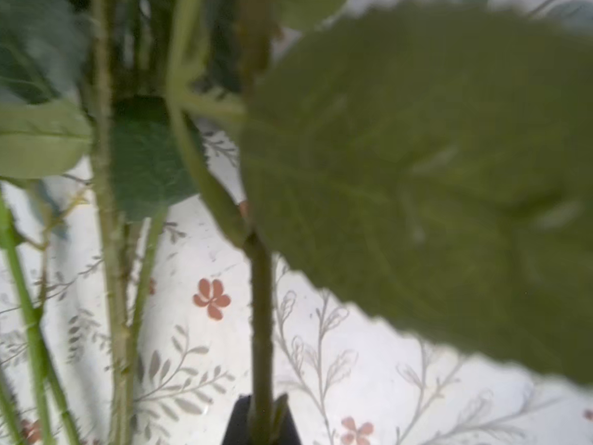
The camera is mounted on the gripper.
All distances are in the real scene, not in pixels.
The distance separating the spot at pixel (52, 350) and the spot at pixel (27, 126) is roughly 10.9 centimeters.
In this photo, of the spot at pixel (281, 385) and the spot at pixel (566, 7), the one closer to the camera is the spot at pixel (566, 7).
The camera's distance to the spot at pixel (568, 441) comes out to 13.6 centimeters.
